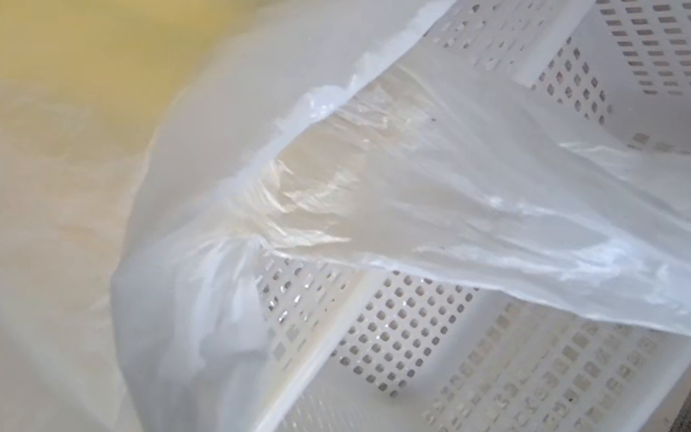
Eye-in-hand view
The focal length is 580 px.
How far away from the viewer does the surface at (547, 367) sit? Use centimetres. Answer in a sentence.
The surface at (547, 367) sits 45.2 cm from the camera.

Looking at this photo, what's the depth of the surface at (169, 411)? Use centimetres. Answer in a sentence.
From the lens, the surface at (169, 411) is about 8.8 cm away.

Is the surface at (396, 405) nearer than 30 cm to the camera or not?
no

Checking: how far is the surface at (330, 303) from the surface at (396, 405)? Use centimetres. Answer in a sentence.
Going straight from the surface at (330, 303) to the surface at (396, 405) covers 22.9 cm.

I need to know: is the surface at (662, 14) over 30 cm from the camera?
yes

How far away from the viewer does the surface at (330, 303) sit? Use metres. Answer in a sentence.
The surface at (330, 303) appears at a camera distance of 0.260 m.

